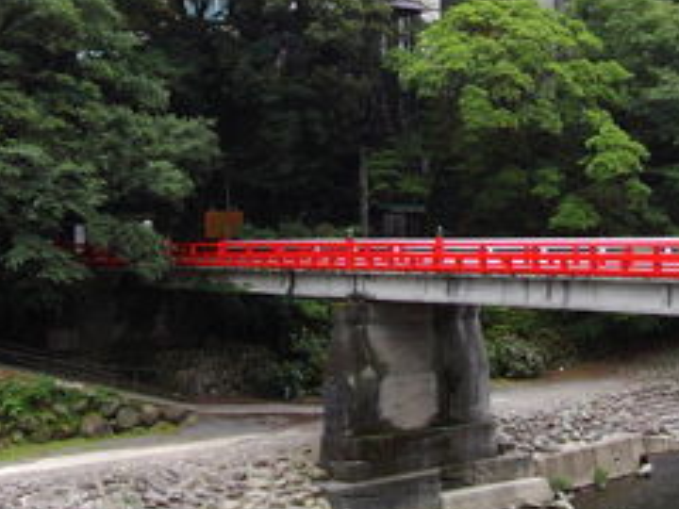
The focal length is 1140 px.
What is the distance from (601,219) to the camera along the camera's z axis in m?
44.0

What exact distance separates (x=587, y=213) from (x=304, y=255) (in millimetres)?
14218

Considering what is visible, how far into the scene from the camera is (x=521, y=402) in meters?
37.8

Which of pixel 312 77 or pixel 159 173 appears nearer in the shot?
pixel 159 173

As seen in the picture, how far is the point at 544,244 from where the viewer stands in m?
25.6

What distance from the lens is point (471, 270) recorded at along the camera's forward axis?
27240 millimetres

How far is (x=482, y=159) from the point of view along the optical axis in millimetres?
46164

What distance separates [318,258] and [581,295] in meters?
9.66

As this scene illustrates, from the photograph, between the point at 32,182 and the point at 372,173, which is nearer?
the point at 32,182

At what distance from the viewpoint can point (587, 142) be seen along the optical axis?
43639mm

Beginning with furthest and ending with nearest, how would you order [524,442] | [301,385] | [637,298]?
[301,385] > [524,442] > [637,298]

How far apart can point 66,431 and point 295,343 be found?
11.4 metres

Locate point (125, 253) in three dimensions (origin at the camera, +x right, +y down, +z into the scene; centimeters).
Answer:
(-617, -12, 3582)

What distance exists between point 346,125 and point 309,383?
1117cm

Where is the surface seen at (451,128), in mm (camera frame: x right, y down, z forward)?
(4671, -5266, 47512)

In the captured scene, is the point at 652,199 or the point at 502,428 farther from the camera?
the point at 652,199

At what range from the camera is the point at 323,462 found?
98.5 feet

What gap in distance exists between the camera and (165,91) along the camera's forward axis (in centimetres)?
3993

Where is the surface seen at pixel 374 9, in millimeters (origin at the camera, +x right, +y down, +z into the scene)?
(1429, -9846, 45817)

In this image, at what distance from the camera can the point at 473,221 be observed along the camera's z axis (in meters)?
49.9

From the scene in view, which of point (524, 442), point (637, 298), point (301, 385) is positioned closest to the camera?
point (637, 298)

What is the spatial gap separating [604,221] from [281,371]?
1362cm

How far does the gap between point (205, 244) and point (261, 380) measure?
631cm
